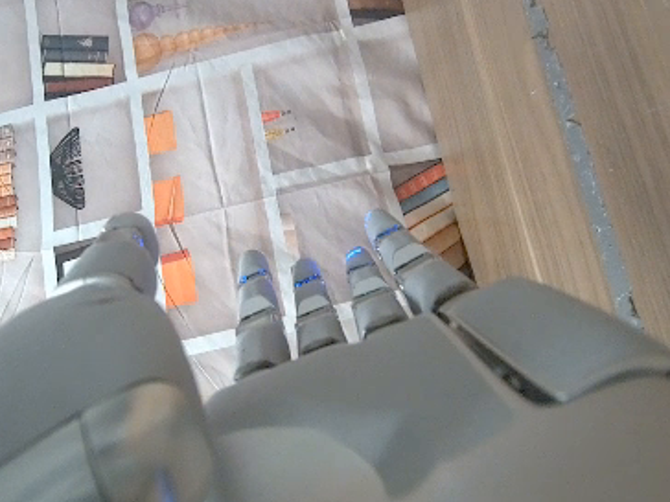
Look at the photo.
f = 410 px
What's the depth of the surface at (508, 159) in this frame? 14.6 in
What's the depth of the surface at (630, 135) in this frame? 9.2 in
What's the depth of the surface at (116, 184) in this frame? 20.9 in
